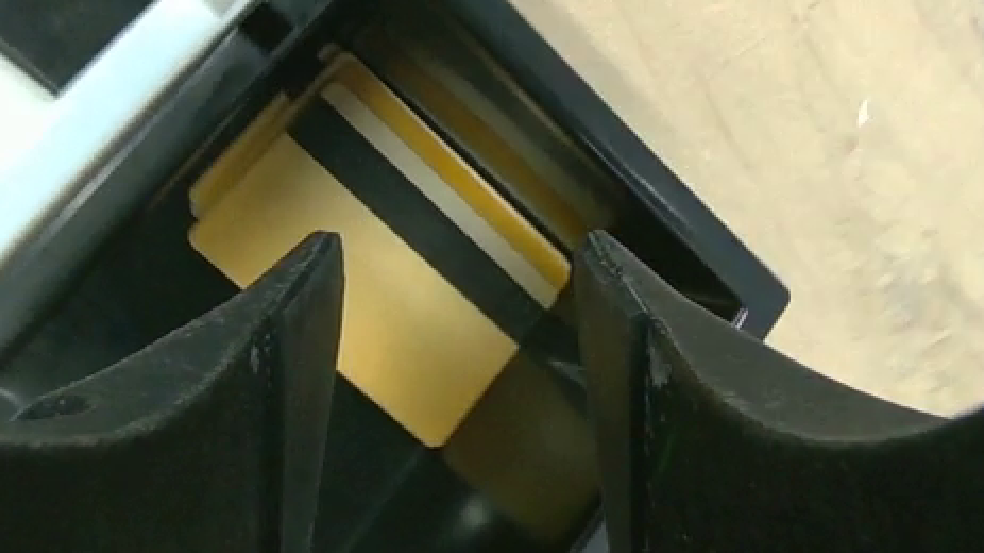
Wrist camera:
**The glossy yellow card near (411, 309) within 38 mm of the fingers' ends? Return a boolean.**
false

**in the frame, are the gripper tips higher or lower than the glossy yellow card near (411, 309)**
higher

